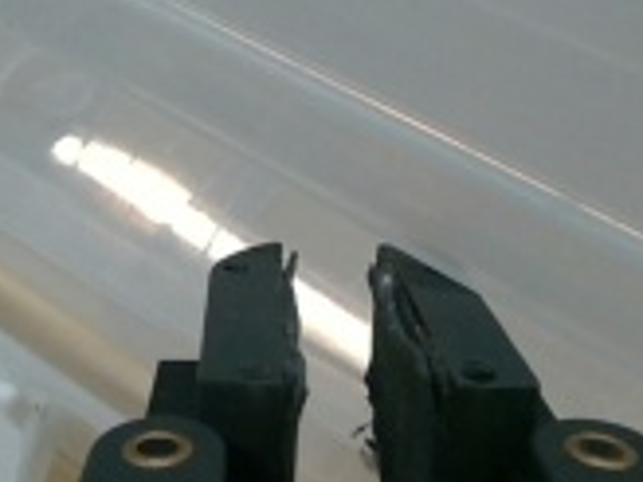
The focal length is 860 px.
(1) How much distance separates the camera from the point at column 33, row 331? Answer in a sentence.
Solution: From the lens, the point at column 33, row 331 is about 292 mm away.
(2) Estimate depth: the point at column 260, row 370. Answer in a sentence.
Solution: The z-distance from the camera to the point at column 260, row 370 is 81 mm.
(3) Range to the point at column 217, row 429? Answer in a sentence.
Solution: The image puts the point at column 217, row 429 at a depth of 79 mm.
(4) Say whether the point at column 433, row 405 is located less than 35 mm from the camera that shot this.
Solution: No.
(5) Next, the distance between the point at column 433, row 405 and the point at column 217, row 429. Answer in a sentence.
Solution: The straight-line distance between the point at column 433, row 405 and the point at column 217, row 429 is 21 mm.
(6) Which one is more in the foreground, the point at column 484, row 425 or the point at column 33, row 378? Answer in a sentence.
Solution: Of the point at column 33, row 378 and the point at column 484, row 425, the one nearer the lens is the point at column 484, row 425.
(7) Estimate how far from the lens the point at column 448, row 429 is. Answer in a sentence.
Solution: The point at column 448, row 429 is at a depth of 80 mm.
